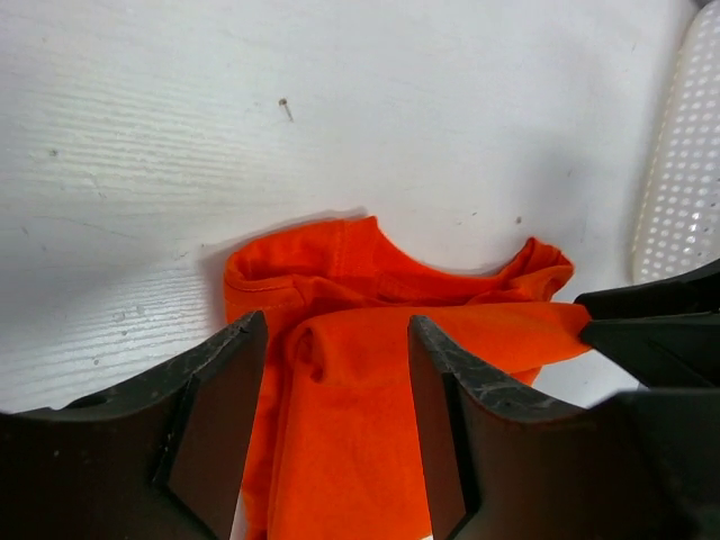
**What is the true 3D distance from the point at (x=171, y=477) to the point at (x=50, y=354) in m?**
About 0.111 meters.

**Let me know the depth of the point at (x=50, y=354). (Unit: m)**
About 0.154 meters.

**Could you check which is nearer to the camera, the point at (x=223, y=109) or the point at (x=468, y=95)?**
The point at (x=223, y=109).

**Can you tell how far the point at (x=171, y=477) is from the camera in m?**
About 0.074 meters.

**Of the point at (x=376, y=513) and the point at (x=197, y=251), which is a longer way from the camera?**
The point at (x=376, y=513).

